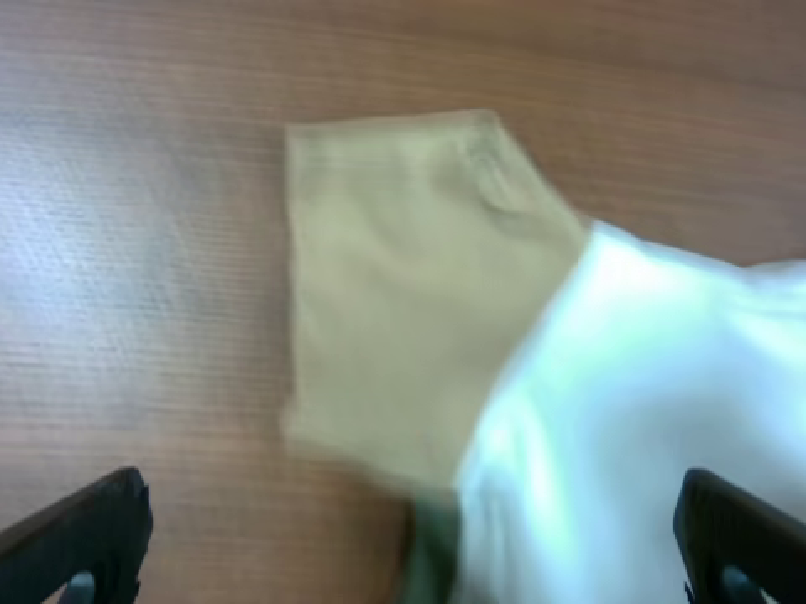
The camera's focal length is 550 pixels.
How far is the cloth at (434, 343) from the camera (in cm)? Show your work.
Physical span ≈ 12.3 cm
Edge pixels: (433, 490), (438, 115)
Apparent span = √((438 - 433)² + (490 - 115)²) = 375 px
Distance from the camera = focal length × physical span / apparent span = 550 × 12.3 / 375 = 18.0 cm
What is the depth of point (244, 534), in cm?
16.2
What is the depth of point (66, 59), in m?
0.174
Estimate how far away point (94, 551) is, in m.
0.080
